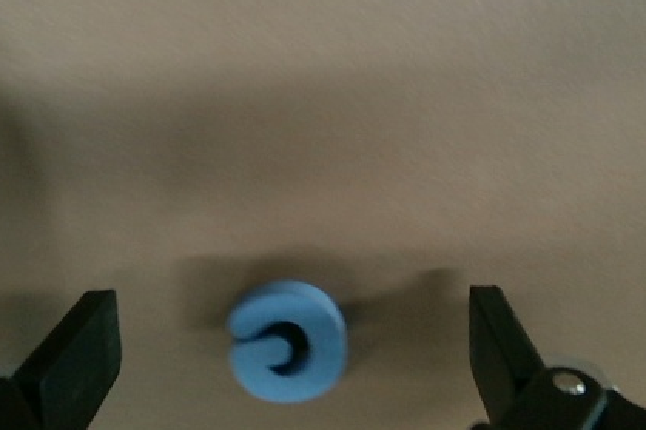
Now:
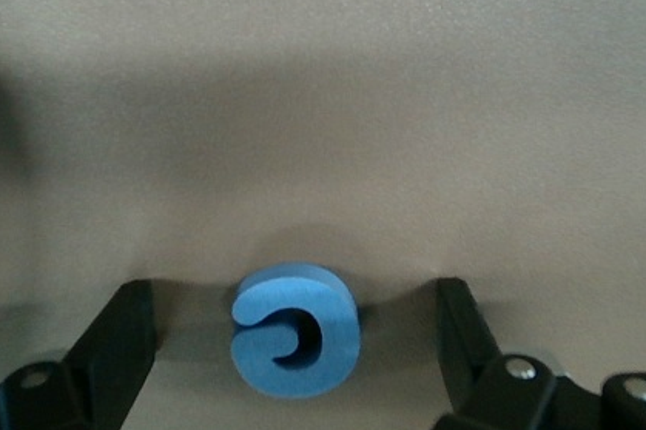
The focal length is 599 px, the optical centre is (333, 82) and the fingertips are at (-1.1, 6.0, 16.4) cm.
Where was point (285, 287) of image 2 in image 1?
[276, 303]
